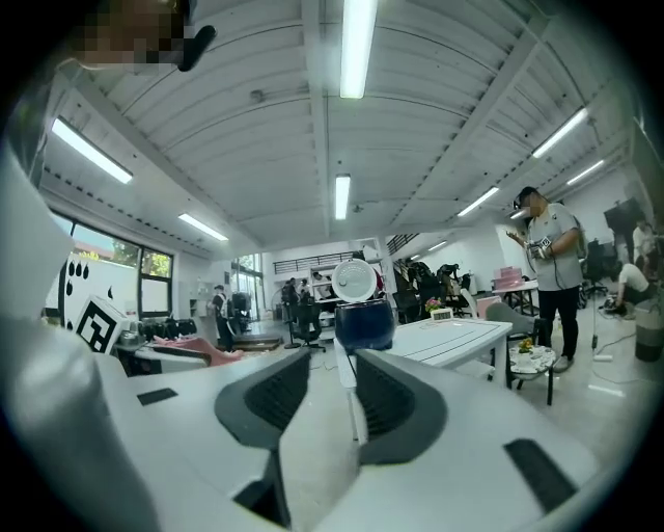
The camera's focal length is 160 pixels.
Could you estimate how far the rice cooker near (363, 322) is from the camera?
about 0.62 m
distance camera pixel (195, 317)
about 2.99 m
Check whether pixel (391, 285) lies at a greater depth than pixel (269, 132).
yep
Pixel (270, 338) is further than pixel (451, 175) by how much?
about 1.52 m
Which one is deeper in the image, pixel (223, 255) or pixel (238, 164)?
pixel (223, 255)
